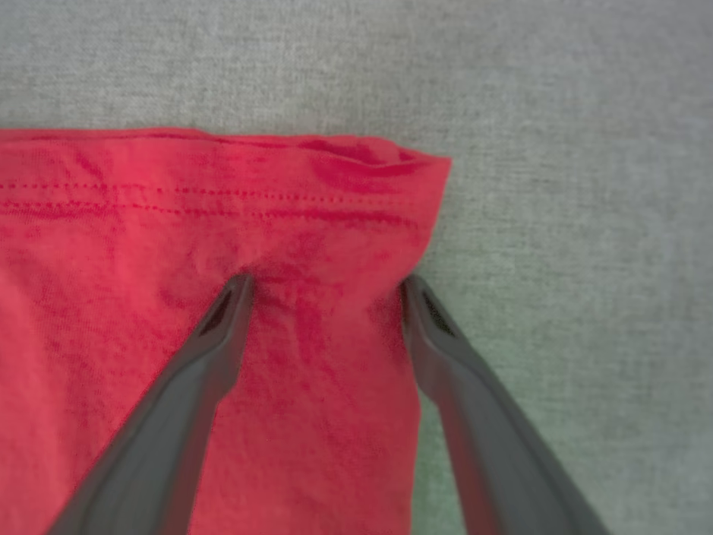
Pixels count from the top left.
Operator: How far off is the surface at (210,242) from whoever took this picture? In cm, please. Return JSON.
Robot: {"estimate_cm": 11.2}
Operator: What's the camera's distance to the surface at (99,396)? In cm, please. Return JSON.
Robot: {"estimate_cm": 11.0}
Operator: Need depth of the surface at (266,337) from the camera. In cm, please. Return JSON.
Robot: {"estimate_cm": 11.9}
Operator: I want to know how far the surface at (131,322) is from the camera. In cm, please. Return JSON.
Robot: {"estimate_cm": 12.0}
